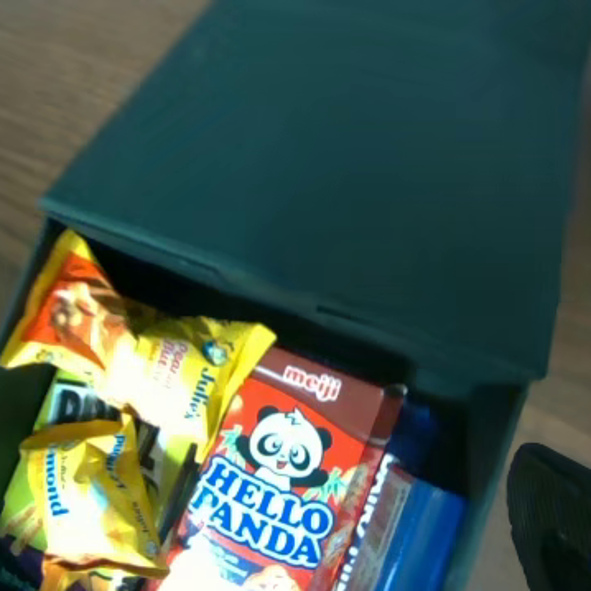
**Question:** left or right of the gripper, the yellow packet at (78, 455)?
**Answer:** left

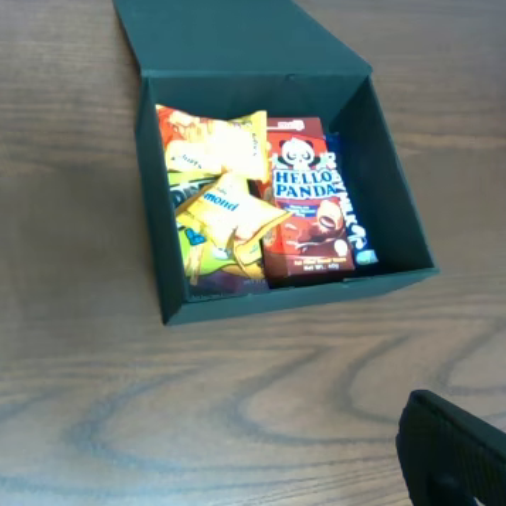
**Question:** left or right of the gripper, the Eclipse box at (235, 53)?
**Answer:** right

